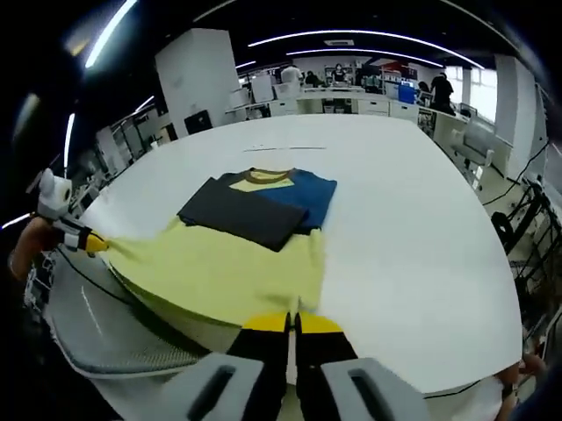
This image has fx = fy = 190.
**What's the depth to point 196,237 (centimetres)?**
30.9 centimetres

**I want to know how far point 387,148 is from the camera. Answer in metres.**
0.501 metres

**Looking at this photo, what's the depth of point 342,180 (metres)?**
0.392 metres

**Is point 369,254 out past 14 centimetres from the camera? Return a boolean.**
True

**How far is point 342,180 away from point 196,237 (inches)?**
12.7 inches

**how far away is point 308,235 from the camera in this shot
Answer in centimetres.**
28.9 centimetres

